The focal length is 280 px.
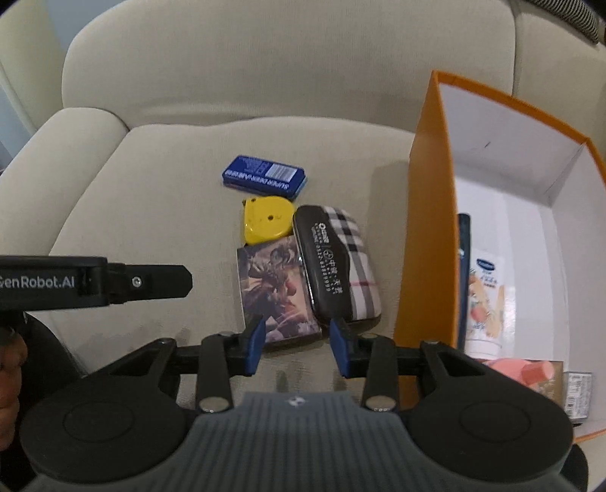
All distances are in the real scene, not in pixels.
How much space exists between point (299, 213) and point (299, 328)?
0.094 meters

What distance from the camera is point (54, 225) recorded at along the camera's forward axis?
34.6 cm

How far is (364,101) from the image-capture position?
0.375 metres

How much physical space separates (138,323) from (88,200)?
0.770 feet

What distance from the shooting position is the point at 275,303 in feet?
0.736

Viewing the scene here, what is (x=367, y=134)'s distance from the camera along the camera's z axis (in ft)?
1.147

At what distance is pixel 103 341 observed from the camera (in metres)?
0.234

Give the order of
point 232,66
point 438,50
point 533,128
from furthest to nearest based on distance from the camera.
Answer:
point 232,66, point 438,50, point 533,128

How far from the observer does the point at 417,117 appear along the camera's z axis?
372mm

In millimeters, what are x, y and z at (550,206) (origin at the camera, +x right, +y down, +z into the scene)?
(302, -58, 262)

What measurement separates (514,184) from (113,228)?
1.606ft

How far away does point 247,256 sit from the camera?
0.809 ft

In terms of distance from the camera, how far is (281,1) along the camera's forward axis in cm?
29.0

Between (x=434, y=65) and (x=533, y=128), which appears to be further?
(x=434, y=65)

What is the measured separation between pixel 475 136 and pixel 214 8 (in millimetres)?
393

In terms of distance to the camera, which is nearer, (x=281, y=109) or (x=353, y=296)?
(x=353, y=296)

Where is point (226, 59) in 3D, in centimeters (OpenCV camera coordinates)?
(-11.4, -28.8, 36.0)

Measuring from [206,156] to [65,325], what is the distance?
274 mm

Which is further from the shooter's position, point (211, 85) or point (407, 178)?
point (211, 85)

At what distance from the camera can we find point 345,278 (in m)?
0.221

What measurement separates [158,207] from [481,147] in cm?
37.4

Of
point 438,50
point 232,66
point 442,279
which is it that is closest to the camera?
point 442,279

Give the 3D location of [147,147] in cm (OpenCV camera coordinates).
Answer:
(-23.9, -16.4, 38.9)
